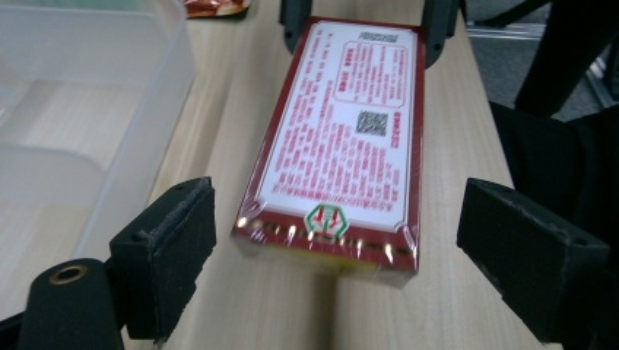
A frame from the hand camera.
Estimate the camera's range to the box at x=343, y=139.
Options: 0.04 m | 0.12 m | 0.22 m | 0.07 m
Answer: 0.12 m
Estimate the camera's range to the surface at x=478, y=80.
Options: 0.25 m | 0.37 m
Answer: 0.25 m
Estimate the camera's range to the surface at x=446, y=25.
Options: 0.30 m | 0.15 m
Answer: 0.15 m
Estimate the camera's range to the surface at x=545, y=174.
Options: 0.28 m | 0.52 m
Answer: 0.28 m
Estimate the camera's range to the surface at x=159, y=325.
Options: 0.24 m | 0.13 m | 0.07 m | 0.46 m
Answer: 0.07 m
